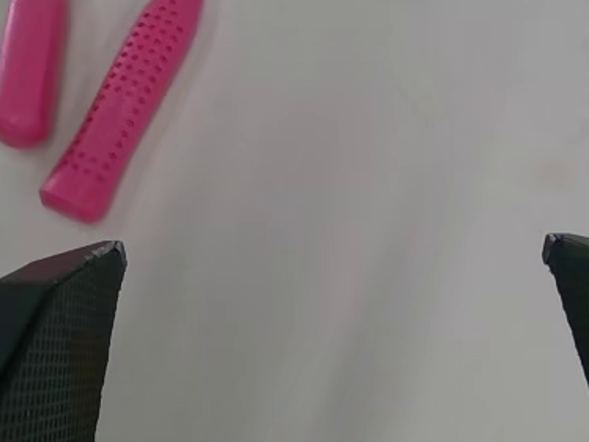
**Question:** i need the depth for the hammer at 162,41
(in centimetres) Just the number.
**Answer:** 22.3

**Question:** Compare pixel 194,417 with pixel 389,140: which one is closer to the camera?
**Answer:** pixel 194,417

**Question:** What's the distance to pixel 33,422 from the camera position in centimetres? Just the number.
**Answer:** 6.6

